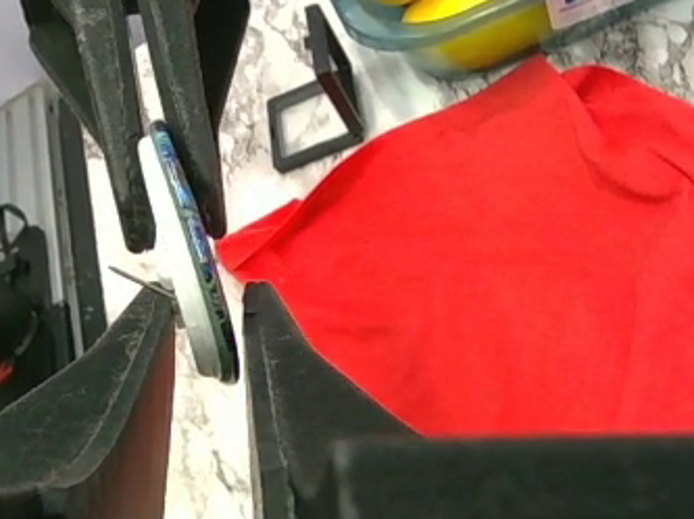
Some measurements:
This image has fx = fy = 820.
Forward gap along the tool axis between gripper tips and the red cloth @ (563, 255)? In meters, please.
Roughly 0.187 m ahead of the tips.
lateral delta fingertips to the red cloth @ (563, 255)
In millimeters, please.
About 188 mm to the right, I think.
